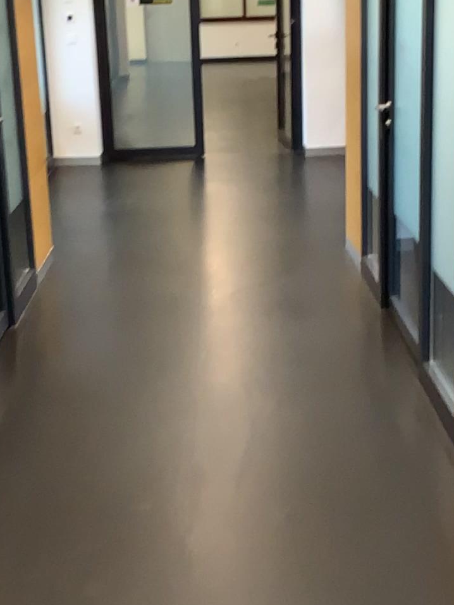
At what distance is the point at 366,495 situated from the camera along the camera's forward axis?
3.26 metres

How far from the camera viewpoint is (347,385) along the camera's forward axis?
410cm

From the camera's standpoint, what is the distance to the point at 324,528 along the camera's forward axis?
309 cm

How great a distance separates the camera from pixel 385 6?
4667 mm

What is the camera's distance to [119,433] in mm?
3769

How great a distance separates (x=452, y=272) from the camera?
136 inches

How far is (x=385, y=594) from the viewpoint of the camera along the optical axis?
109 inches

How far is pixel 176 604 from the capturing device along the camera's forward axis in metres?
2.76

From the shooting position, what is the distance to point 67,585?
2863mm
